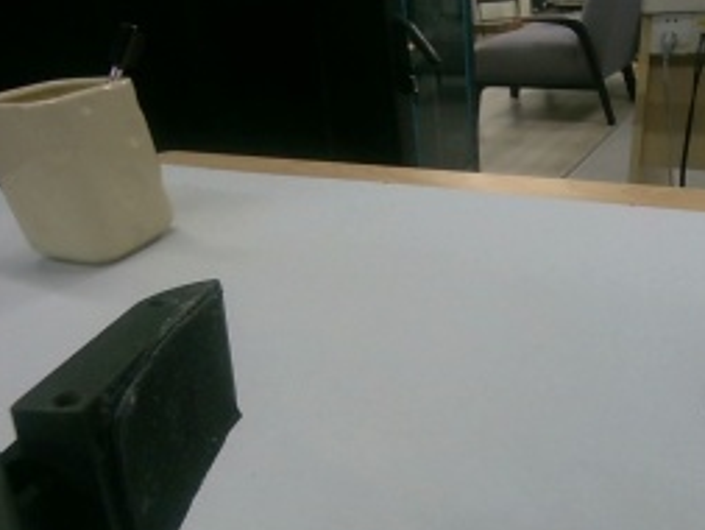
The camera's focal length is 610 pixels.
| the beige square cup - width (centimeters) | 9.9 |
